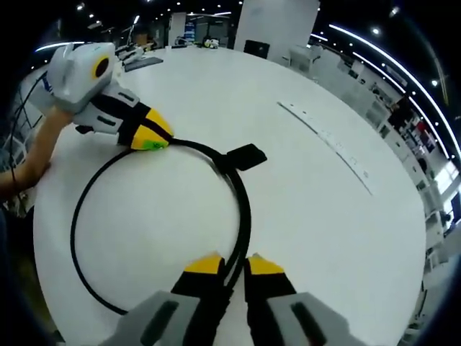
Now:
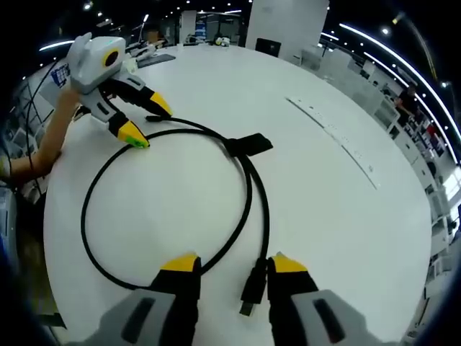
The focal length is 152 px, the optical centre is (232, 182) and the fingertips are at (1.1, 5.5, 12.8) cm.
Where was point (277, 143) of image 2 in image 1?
[271, 151]
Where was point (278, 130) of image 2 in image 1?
[270, 137]
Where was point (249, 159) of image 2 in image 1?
[239, 175]
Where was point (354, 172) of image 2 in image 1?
[350, 180]
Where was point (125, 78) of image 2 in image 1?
[116, 93]
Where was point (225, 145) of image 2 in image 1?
[214, 162]
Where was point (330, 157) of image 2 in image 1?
[325, 165]
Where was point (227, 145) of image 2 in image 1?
[217, 163]
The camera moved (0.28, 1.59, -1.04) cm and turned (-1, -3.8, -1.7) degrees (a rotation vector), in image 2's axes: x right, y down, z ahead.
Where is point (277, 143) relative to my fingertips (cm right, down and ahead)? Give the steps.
In image 1: (271, 151)
Lens distortion: small
Corrected for the turn = (271, 151) rotated by (1, 3.8, 1.7) degrees = (283, 149)
Shift in x = 283 - 277 = 6 px, too small to triangulate
Depth by eye ≈ 21.1 cm
Right of the camera ≈ 6.6 cm
Down from the camera ≈ -5.8 cm
Offset = (right, down, depth) - fingertips = (6.6, -5.8, 21.1) - (1.1, 5.5, 12.8) = (5.5, -11.3, 8.3) cm
Between the fingers? no
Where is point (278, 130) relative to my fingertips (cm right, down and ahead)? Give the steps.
In image 1: (270, 137)
Lens distortion: small
Corrected for the turn = (270, 137) rotated by (1, 3.8, 1.7) degrees = (283, 135)
Shift in x = 283 - 278 = 5 px, too small to triangulate
Depth by eye ≈ 23.0 cm
Right of the camera ≈ 7.5 cm
Down from the camera ≈ -8.6 cm
Offset = (right, down, depth) - fingertips = (7.5, -8.6, 23.0) - (1.1, 5.5, 12.8) = (6.4, -14.1, 10.2) cm
Between the fingers? no
